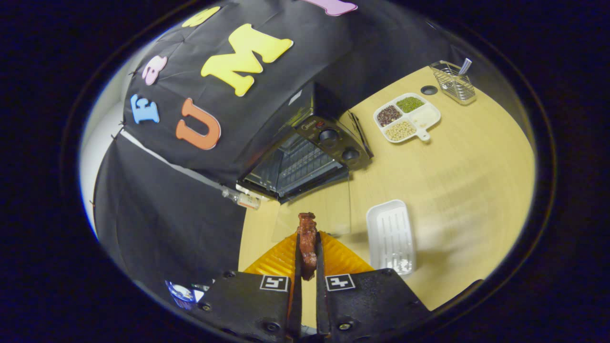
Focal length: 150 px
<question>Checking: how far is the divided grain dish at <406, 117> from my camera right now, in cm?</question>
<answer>29.0 cm</answer>
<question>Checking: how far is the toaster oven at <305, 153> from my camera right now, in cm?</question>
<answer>48.9 cm</answer>
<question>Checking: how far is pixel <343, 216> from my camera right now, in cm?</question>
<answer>32.7 cm</answer>
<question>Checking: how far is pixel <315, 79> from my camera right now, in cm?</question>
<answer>47.0 cm</answer>
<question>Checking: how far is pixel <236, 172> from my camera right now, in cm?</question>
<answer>84.0 cm</answer>
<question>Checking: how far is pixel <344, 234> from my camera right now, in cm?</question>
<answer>29.6 cm</answer>
